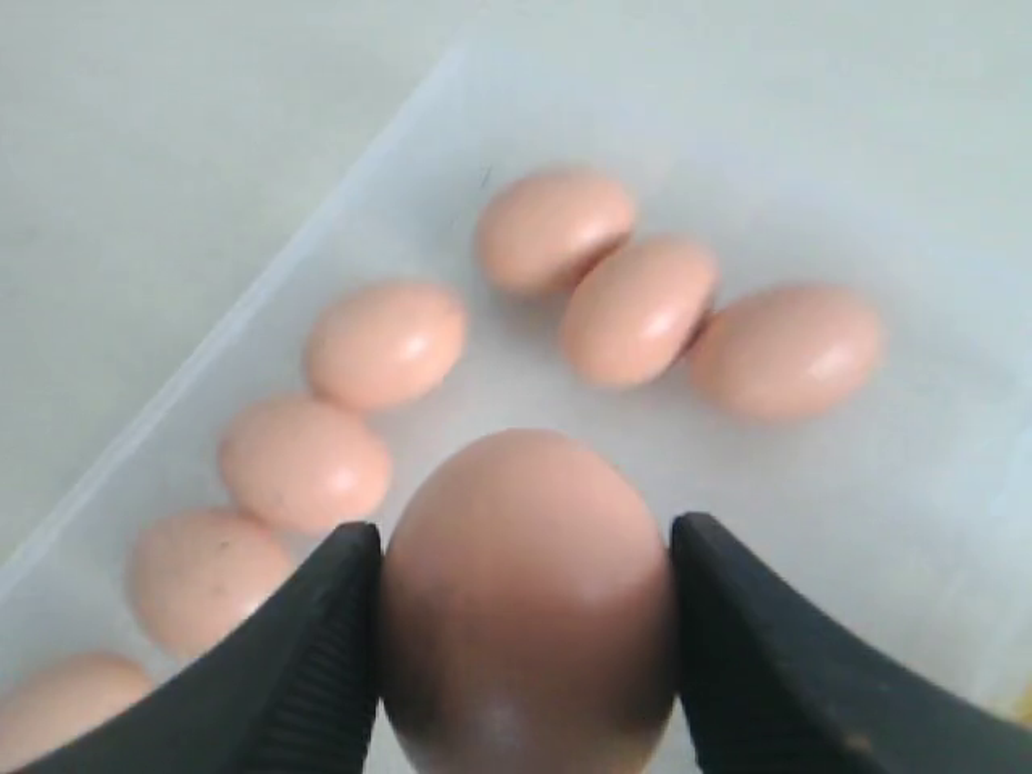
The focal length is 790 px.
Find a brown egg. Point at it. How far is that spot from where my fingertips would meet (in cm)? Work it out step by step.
Where the fingertips would meet: at (524, 579), depth ≈ 12.0 cm
Brown egg: at (528, 621), depth ≈ 9.4 cm
Ahead = object depth − fingertip depth = 9.4 − 12.0 = -2.6 cm
Right of the fingertips ≈ 0.0 cm
Down from the fingertips ≈ -0.2 cm
Total distance = √(ahead² + right² + down²) = √((-2.6)² + 0.0² + (-0.2)²) = 2.6 cm
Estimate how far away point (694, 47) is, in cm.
36.5
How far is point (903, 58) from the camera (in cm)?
34.8
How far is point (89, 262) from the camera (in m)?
0.353
